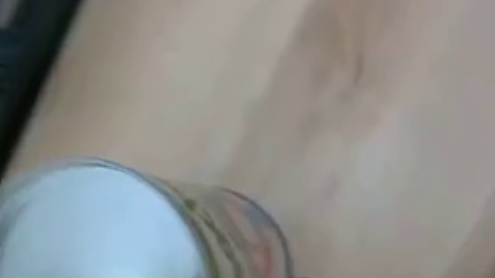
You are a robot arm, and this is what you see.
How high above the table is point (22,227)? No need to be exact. 11 cm
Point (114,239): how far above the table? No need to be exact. 11 cm
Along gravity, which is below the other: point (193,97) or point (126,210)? point (193,97)
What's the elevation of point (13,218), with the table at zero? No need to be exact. 11 cm
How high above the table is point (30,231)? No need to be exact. 11 cm
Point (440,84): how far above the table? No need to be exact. 0 cm
